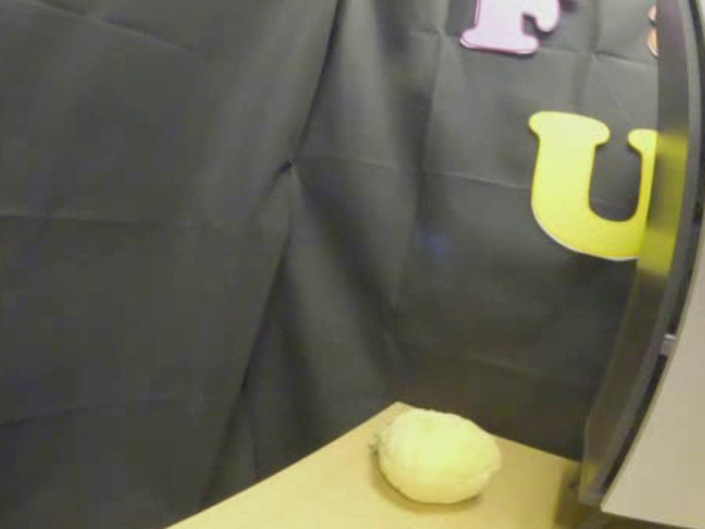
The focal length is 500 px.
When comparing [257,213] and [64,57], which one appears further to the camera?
[257,213]

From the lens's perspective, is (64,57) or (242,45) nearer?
(64,57)

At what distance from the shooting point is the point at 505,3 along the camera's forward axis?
2.814 feet

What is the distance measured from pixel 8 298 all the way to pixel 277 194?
0.59 metres

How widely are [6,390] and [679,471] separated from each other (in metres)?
0.99

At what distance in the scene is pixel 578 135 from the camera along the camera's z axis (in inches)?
30.86

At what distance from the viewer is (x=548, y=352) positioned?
2.654 ft

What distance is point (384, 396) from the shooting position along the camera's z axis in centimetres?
92.0

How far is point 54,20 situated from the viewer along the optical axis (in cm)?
59.4

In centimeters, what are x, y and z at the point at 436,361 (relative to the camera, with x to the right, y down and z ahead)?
(15.8, 19.9, 87.8)

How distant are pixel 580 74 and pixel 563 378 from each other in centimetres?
63.3

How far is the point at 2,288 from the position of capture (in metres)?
0.64

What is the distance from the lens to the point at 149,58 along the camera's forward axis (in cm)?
78.4

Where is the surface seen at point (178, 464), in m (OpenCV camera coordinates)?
(-0.421, 0.553, 1.054)

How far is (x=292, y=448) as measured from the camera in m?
1.01

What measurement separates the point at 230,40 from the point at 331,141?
0.34 meters

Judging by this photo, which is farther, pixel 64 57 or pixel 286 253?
pixel 286 253

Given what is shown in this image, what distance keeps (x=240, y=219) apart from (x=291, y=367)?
0.37 m

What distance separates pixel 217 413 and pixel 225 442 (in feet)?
0.31

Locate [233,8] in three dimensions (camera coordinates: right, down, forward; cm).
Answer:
(-23.1, -63.6, 90.4)

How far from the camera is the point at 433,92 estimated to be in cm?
89.8
